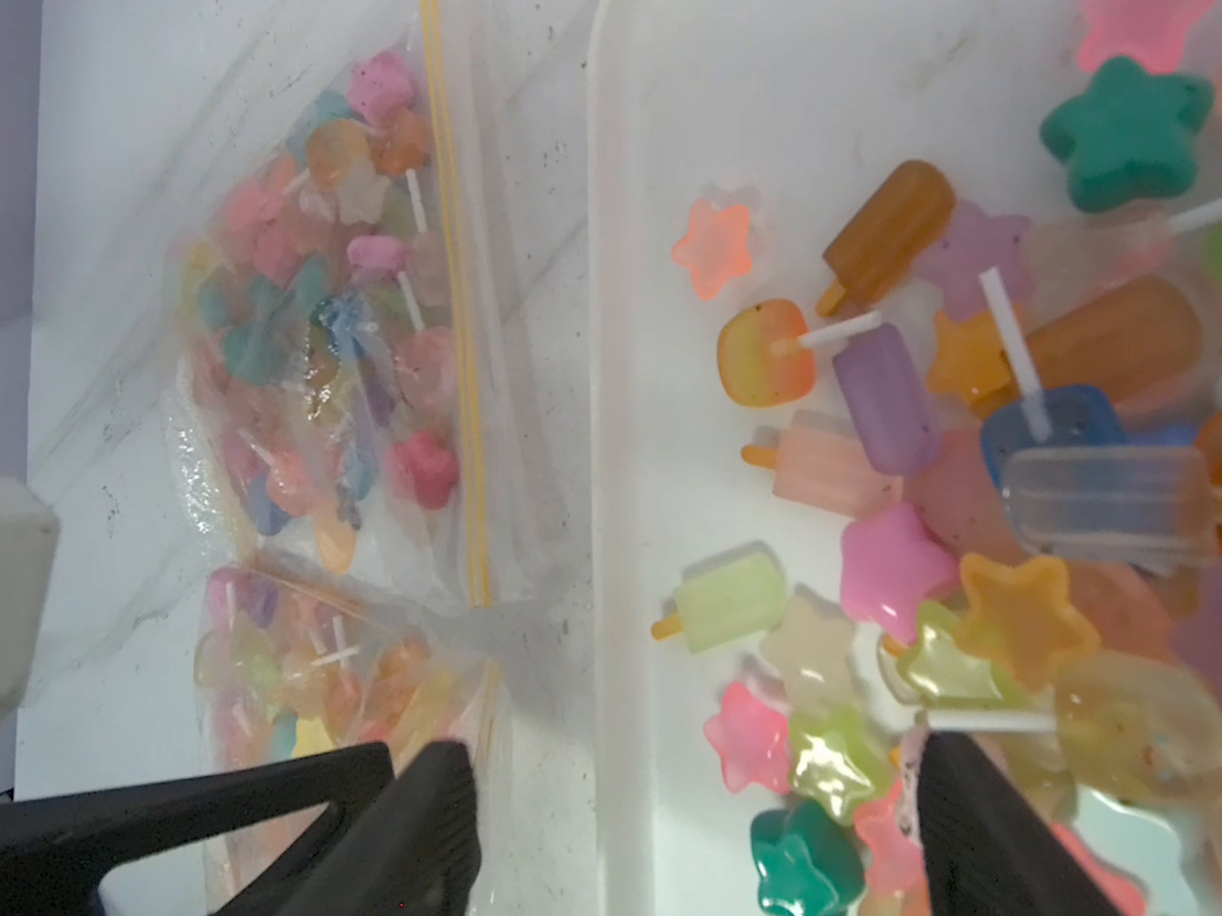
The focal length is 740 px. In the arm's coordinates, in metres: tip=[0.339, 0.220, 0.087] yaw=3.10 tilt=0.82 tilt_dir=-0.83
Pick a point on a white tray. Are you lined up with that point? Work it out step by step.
White tray: pixel (611, 283)
Spot straight below the gripper: (883, 652)
Offset right in the image ≈ -0.070 m
Offset up in the image ≈ 0.074 m
Image right, in the arm's axes = (cos(yaw), sin(yaw)) = (cos(3.10), sin(3.10)) = (-0.999, 0.042)
Image up, in the arm's axes = (-sin(yaw), cos(yaw)) = (-0.042, -0.999)
Move = offset right * image right + offset up * image up = -0.070 * (-0.999, 0.042) + 0.074 * (-0.042, -0.999) = (0.067, -0.077) m
New position = tip + move = (0.339, 0.220) + (0.067, -0.077) = (0.406, 0.143) m
Length of the move = sqrt(0.067^2 + (-0.077)^2) = 0.102 m
Lined up (within 0.02 m)? 0.102 >= 0.02, so no
